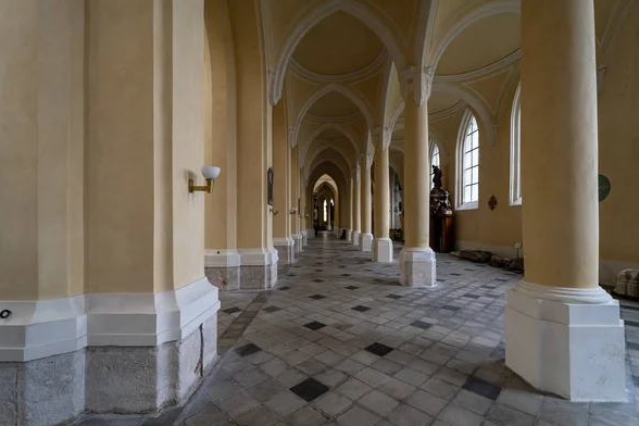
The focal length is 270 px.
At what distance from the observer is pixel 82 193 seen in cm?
187

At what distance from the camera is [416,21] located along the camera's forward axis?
575 cm

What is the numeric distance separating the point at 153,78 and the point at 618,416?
3.83 meters

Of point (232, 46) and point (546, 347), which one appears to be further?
point (232, 46)

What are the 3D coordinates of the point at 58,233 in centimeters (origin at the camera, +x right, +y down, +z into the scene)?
(-169, 13, 177)

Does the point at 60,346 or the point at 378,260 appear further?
the point at 378,260

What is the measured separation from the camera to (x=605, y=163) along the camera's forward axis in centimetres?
547

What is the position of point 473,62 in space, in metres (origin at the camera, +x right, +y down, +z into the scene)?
(4.74, -4.63, 8.25)

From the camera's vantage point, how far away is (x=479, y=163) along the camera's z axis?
10.1 metres

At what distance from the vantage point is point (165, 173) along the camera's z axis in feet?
6.46

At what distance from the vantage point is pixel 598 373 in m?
1.90

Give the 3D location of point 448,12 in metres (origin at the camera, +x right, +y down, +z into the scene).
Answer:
(2.77, -4.31, 5.77)

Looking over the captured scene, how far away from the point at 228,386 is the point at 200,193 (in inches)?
62.2

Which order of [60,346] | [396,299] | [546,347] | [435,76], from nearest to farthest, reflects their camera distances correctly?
1. [60,346]
2. [546,347]
3. [396,299]
4. [435,76]

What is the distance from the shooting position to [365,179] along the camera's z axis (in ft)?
42.0

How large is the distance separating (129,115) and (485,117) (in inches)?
423

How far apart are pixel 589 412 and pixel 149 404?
2893mm

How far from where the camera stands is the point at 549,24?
2110mm

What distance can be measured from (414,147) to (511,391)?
460 cm

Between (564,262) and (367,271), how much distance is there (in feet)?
17.8

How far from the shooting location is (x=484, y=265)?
8.38 meters

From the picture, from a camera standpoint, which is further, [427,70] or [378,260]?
[378,260]

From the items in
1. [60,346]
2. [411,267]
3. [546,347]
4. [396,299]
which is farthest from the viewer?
[411,267]
